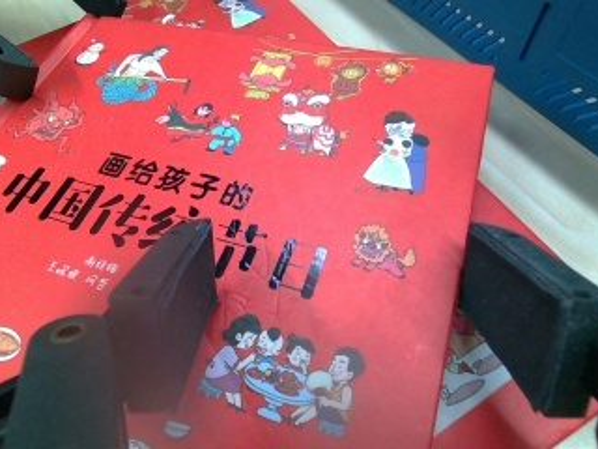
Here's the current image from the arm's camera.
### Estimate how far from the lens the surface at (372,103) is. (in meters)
Looks like 0.125 meters.

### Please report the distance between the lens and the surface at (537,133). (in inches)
6.5 inches from the camera.

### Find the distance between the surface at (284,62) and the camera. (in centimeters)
Close to 14.5 centimeters.

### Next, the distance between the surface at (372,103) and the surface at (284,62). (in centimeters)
I get 4.0 centimeters.

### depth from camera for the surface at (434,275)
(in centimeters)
Close to 9.1 centimeters.

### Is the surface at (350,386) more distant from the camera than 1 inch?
Yes

